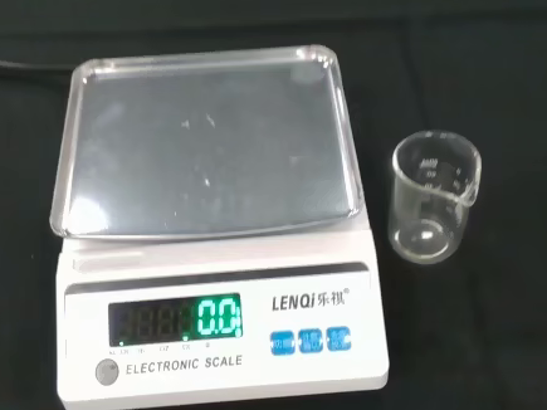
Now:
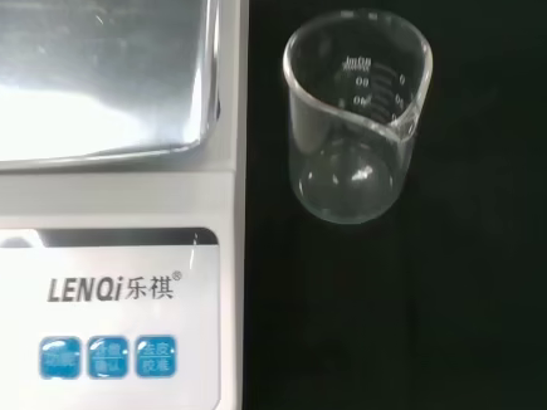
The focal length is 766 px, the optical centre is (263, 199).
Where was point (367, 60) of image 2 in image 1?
[435, 161]
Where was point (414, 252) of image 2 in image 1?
[473, 277]
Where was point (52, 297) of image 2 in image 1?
[274, 307]
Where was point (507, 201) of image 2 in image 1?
[526, 243]
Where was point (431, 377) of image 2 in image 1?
[496, 349]
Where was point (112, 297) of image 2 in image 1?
[309, 305]
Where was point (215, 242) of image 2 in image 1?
[367, 269]
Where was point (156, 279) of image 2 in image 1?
[334, 293]
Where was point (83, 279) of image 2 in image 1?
[291, 296]
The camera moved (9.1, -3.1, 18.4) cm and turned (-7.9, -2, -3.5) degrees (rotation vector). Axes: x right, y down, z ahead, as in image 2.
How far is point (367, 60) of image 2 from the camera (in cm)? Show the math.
In image 1: (435, 161)
Lens distortion: small
With the camera's turn undone = (435, 161) rotated by (7.9, 2, 3.5) degrees = (472, 65)
Shift in x = 472 - 367 = 105 px
Pixels from centre = 472 - 263 = 209 px
Depth = (focal length * move right - pixels from centre * move ahead) / shift = (766 * 9.1 - 209 * 18.4) / 105 = (6970.6 - 3845.6) / 105 = 3125 / 105 = 29.8 cm
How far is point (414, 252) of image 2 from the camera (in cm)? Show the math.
In image 1: (473, 277)
Lens distortion: small
With the camera's turn undone = (473, 277) rotated by (7.9, 2, 3.5) degrees = (499, 185)
Shift in x = 499 - 414 = 85 px
Pixels from centre = 499 - 263 = 236 px
Depth = (focal length * move right - pixels from centre * move ahead) / shift = (766 * 9.1 - 236 * 18.4) / 85 = (6970.6 - 4342.4) / 85 = 2628.2 / 85 = 30.9 cm
